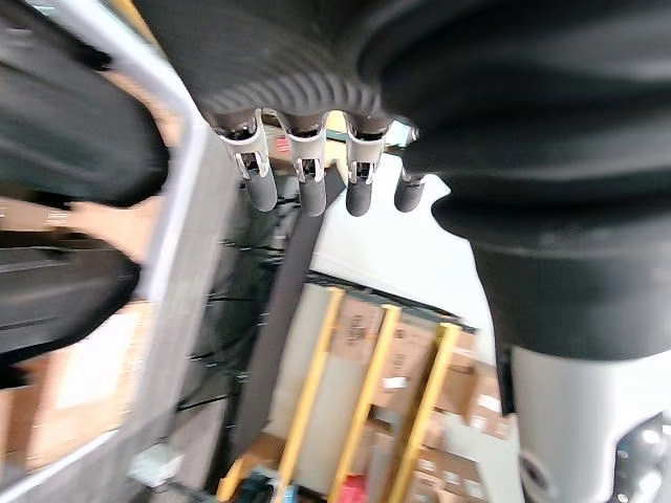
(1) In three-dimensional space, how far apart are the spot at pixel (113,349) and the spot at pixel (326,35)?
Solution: 52.0 centimetres
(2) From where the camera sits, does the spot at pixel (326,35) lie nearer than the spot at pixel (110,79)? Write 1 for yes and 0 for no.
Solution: 1
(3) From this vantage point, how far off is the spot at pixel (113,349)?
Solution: 44.2 centimetres
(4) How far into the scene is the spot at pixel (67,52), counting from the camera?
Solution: 24.5 centimetres
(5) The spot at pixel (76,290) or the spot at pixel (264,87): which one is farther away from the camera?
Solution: The spot at pixel (76,290)
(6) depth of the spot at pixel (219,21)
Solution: 6.6 centimetres
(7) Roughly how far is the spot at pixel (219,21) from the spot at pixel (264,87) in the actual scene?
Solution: 1.9 centimetres
